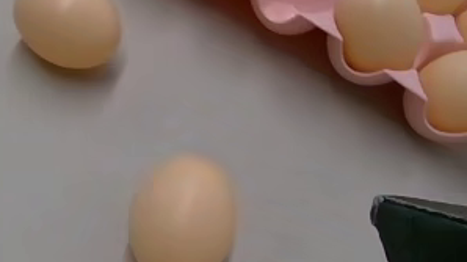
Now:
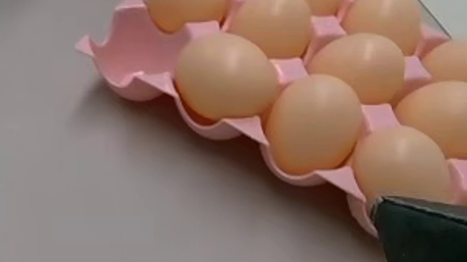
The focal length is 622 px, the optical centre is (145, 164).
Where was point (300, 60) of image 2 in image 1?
out of view
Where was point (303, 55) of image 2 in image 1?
out of view
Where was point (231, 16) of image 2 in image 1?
out of view
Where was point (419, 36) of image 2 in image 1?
out of view
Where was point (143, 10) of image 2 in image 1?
out of view
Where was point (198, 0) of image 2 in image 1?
out of view
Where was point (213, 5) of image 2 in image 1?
out of view
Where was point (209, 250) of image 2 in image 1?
[197, 84]
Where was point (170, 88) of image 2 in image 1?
out of view
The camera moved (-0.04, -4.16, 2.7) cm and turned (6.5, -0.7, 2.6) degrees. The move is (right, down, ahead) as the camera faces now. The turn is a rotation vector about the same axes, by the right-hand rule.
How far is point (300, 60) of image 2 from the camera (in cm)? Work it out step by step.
Match in image 1: out of view, so can't triangulate
Depth: about 29.8 cm
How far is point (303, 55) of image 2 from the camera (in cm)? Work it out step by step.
Match in image 1: out of view, so can't triangulate
Depth: about 30.7 cm
